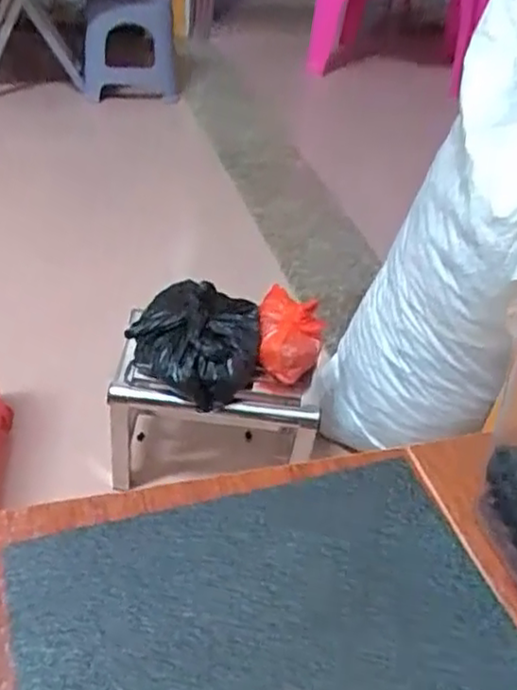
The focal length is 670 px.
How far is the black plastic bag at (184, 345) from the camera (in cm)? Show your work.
Opposite edges: (146, 305), (255, 377)
True size ≈ 18.5 cm
Apparent size = √((255 - 146)² + (377 - 305)²) = 131 px
Distance from the camera = focal length · true size / apparent size = 670 · 18.5 / 131 = 94.6 cm
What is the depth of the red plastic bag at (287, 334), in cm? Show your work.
Opposite edges: (283, 287), (283, 385)
True size ≈ 14.4 cm
Apparent size = 385 - 287 = 98 px
Distance from the camera = focal length · true size / apparent size = 670 · 14.4 / 98 = 98.4 cm
